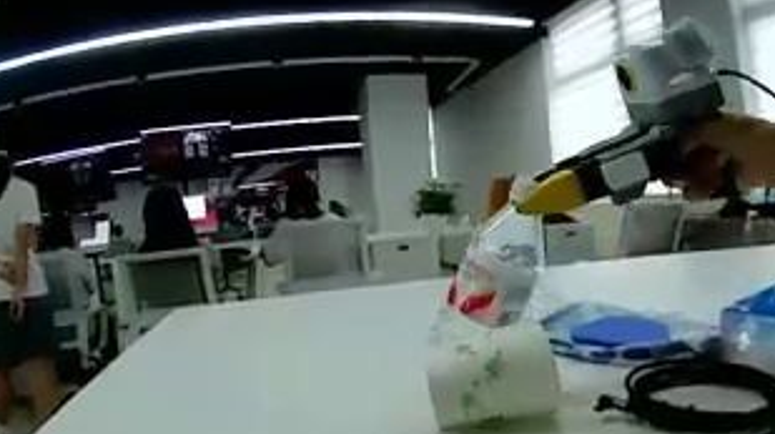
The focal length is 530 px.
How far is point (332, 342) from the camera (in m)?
0.640
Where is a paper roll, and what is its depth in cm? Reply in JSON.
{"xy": [487, 375], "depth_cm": 33.9}
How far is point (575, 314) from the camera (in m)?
0.604
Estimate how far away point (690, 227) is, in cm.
279.6
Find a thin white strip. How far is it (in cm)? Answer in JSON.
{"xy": [405, 13], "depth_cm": 450.1}
